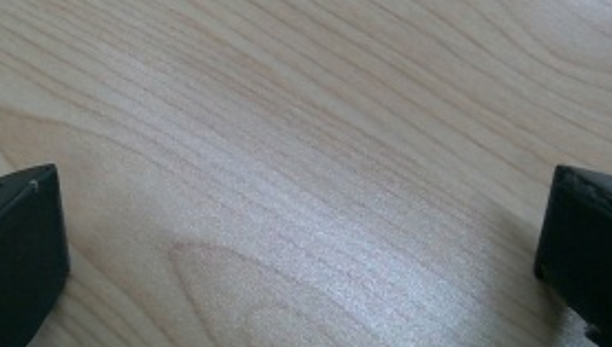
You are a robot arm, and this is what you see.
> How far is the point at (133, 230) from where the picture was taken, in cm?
Approx. 9.7cm
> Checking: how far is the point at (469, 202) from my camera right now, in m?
Approx. 0.107m
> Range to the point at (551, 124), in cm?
Approx. 11.6cm
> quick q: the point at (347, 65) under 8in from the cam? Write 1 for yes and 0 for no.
1
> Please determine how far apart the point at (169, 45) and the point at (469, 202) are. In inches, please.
Approx. 3.1in
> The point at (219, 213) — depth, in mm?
Approx. 100mm
